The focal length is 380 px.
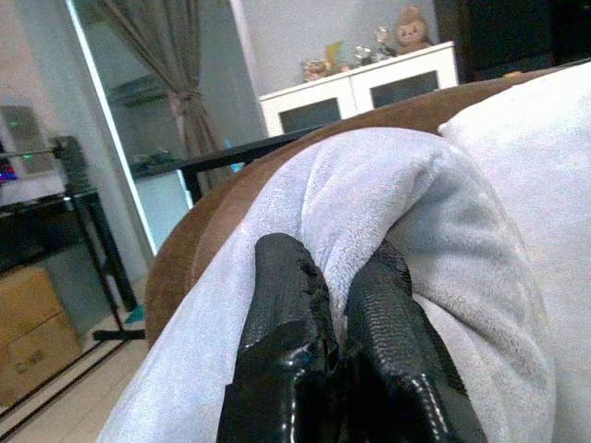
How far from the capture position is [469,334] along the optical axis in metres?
0.10

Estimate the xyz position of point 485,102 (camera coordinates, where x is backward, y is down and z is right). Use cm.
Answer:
(-38.5, -12.4, 19.7)

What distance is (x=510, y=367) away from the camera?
93 millimetres

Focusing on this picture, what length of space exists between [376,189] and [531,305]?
2.19 inches

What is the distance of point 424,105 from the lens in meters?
0.62

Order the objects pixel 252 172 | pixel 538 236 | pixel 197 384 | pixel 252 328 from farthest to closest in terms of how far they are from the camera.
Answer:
pixel 252 172 → pixel 538 236 → pixel 197 384 → pixel 252 328

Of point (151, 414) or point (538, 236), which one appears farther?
point (538, 236)

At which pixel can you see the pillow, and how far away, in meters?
(417,212), 0.102 meters

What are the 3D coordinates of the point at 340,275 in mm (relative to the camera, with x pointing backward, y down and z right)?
(-74, 11, 9)

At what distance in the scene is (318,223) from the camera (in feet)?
0.31

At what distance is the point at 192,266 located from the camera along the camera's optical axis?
458 millimetres

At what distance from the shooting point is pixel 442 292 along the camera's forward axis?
0.10 metres

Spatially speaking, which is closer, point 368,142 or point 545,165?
point 368,142

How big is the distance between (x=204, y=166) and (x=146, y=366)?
80.4 cm

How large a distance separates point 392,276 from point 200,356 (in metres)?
0.06

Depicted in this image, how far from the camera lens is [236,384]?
6.1 cm

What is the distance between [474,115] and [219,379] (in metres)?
0.37

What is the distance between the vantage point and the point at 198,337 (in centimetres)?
10.5
